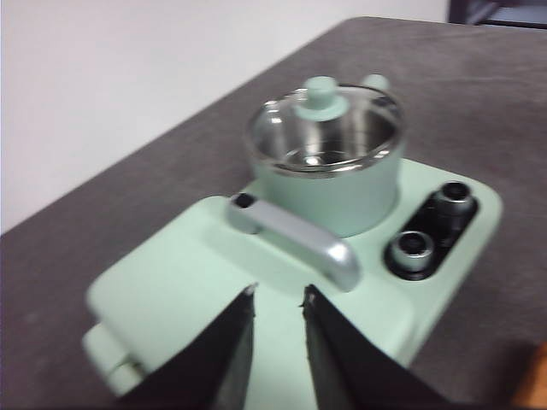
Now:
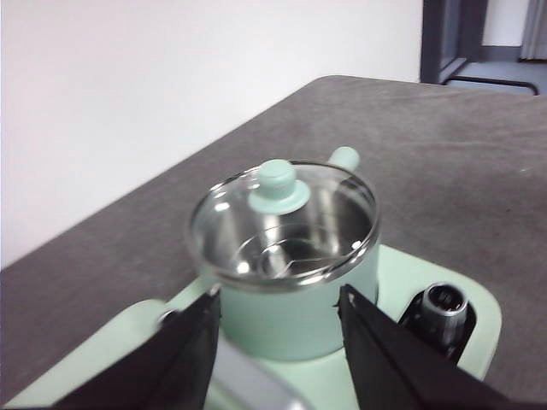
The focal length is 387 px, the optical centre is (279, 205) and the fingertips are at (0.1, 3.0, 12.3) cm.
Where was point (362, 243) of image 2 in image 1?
[387, 144]
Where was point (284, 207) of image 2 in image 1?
[326, 115]
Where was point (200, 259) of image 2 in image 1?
[259, 155]
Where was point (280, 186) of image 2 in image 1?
[325, 97]
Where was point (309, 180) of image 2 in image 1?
[347, 96]
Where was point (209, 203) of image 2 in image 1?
[263, 117]
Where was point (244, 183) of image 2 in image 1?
[291, 100]
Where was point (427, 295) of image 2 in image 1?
[440, 190]
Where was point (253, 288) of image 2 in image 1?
[301, 174]
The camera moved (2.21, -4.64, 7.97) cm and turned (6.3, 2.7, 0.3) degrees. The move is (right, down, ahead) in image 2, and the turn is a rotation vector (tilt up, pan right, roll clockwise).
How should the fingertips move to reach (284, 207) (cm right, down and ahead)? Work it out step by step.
In image 1: (326, 115)
Lens distortion: small
Corrected for the turn = (326, 115) rotated by (-6.3, -2.7, -0.3) degrees = (306, 159)
Disparity in y = 159 - 207 = -48 px
Pixels from centre = 159 - 205 = -46 px
Depth = (focal length × move down - pixels from centre × move ahead) / disparity = (387 × (-4.64) - (-46) × 7.97) / (-48) = (-1795.68 - (-366.62)) / (-48) = -1429.06 / (-48) = 29.8 cm
Right of the camera = (x - centre x) × depth / focal length = (284 - 279) × 29.8 / 387 = 0.4 cm
Down from the camera = (y - centre y) × depth / focal length = (207 - 205) × 29.8 / 387 = 0.2 cm
From the fingertips = (right, down, depth) - fingertips = (0.4, 0.2, 29.8) - (0.1, 3.0, 12.3) = (0.3, -2.8, 17.5) cm
Would closing now pinch that exact spot? no
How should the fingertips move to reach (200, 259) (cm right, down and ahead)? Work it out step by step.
In image 1: (259, 155)
Lens distortion: small
Corrected for the turn = (259, 155) rotated by (-6.3, -2.7, -0.3) degrees = (241, 198)
Disparity in y = 198 - 259 = -61 px
Pixels from centre = 198 - 205 = -7 px
Depth = (focal length × move down - pixels from centre × move ahead) / disparity = (387 × (-4.64) - (-7) × 7.97) / (-61) = (-1795.68 - (-55.79)) / (-61) = -1739.89 / (-61) = 28.5 cm
Right of the camera = (x - centre x) × depth / focal length = (200 - 279) × 28.5 / 387 = -5.8 cm
Down from the camera = (y - centre y) × depth / focal length = (259 - 205) × 28.5 / 387 = 4.0 cm
From the fingertips = (right, down, depth) - fingertips = (-5.8, 4.0, 28.5) - (0.1, 3.0, 12.3) = (-5.9, 1.0, 16.2) cm
Would closing now pinch that exact spot? no
